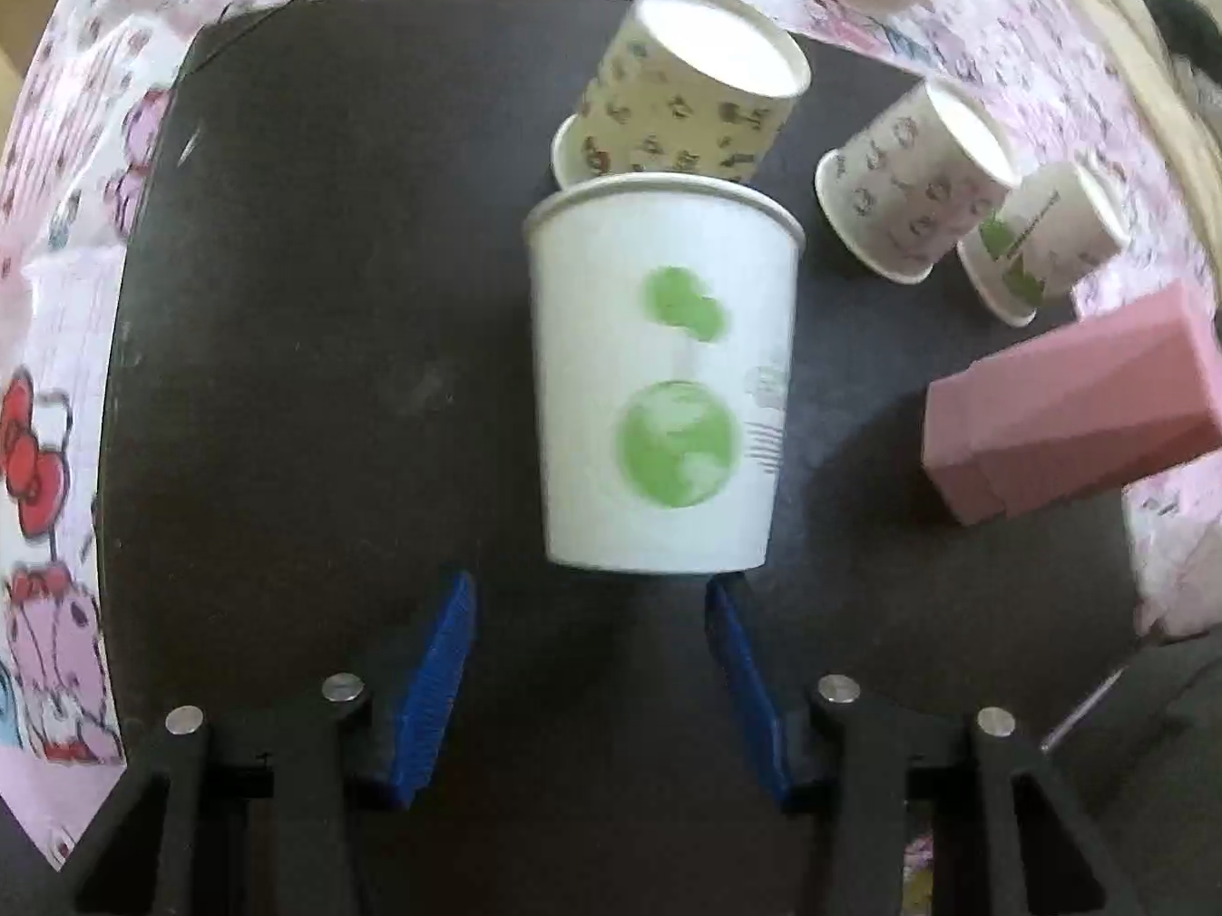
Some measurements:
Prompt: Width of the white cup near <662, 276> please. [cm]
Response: Something like 5.2 cm.

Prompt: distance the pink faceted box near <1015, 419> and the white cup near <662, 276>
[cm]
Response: roughly 14.2 cm

